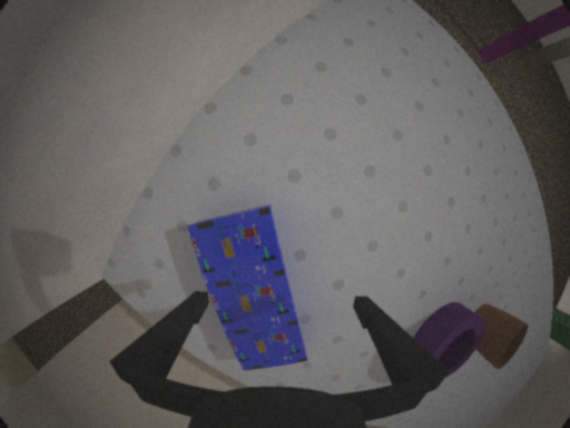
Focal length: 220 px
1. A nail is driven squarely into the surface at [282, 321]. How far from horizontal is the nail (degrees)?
90
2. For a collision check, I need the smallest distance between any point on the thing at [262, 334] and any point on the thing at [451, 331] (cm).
16
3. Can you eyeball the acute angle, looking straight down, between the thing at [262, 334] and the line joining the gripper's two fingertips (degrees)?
76
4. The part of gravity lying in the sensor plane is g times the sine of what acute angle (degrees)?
7
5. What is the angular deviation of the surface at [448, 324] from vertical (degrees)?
1
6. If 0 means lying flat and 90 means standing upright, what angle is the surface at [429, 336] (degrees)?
90
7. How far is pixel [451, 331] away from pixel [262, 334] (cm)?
23
